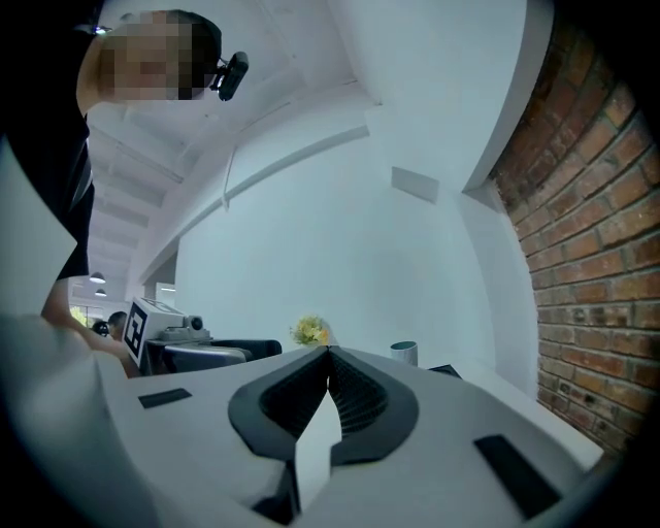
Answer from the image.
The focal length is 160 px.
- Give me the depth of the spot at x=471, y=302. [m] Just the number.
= 0.477
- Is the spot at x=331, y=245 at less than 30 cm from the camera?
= No
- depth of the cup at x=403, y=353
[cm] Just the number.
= 36.5
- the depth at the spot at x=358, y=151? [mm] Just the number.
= 843
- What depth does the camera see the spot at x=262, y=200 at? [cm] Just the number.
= 102.1
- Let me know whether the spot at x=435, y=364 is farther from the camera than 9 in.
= Yes
